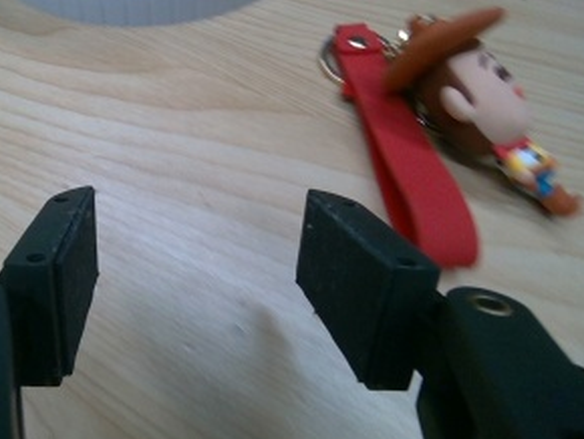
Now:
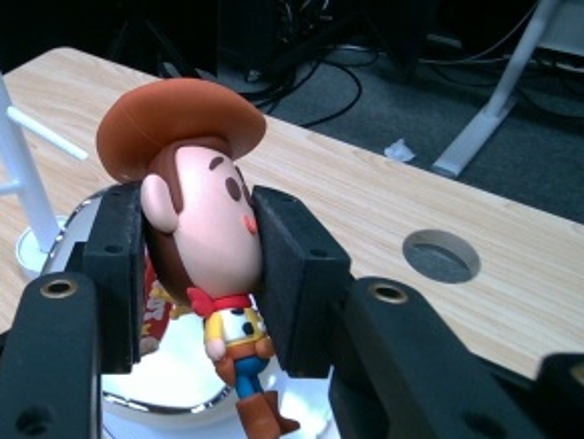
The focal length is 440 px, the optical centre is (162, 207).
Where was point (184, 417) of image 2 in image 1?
out of view
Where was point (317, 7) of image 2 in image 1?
out of view
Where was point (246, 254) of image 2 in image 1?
moved
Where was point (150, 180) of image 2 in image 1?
moved
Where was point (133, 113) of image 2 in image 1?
moved
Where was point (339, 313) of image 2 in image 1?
on the gripper
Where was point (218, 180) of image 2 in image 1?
moved
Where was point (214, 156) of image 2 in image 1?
moved
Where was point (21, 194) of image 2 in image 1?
out of view
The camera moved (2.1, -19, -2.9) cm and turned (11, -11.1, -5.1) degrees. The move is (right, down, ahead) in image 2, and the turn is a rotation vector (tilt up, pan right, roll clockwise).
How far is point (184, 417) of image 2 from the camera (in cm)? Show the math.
In image 1: out of view, so can't triangulate
Depth by eye ≈ 19.2 cm
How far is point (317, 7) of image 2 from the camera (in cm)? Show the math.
In image 1: out of view, so can't triangulate
Depth by eye ≈ 162.6 cm
